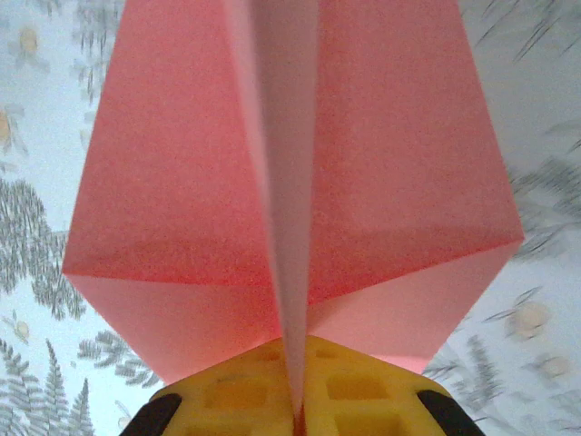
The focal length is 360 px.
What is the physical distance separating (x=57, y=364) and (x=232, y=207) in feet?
0.571

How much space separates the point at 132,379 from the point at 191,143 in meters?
0.147

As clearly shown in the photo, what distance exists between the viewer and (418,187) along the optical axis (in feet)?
0.248

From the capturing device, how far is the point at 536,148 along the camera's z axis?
11.1 cm

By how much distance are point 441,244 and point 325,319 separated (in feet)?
0.098

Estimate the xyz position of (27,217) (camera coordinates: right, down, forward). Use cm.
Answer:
(-12.8, 0.0, 16.8)

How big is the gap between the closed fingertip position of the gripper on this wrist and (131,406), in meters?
0.130

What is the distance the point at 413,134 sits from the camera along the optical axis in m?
0.077

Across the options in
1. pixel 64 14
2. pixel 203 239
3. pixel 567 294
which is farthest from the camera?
pixel 64 14

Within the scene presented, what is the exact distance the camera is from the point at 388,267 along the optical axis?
0.242 feet

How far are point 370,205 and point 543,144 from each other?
0.075m

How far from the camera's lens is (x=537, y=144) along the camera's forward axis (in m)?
0.111

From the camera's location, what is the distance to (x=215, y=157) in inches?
2.93

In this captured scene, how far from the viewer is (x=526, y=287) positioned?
12.0 cm

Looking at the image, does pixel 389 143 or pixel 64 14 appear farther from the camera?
pixel 64 14

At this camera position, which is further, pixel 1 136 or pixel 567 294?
pixel 1 136

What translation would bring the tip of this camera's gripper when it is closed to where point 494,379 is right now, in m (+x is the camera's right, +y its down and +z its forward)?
(0.072, 0.023, 0.035)

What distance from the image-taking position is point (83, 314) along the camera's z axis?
0.563 ft

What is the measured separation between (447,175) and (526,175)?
5.6 cm

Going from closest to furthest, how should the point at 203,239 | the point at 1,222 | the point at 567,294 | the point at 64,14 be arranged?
the point at 203,239, the point at 567,294, the point at 64,14, the point at 1,222

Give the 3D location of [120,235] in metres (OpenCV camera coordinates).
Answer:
(-0.035, 0.004, 0.072)

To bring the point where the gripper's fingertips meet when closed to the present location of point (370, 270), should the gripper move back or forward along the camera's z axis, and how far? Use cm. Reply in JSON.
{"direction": "back", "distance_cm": 2.0}

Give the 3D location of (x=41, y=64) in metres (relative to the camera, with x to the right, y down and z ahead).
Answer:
(-0.108, -0.066, 0.150)

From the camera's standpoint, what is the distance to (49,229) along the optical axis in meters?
0.167

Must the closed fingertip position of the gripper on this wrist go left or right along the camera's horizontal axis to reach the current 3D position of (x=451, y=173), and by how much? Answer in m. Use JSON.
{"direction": "right", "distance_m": 0.033}

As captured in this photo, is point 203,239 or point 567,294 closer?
point 203,239

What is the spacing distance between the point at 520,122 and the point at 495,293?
0.058 meters
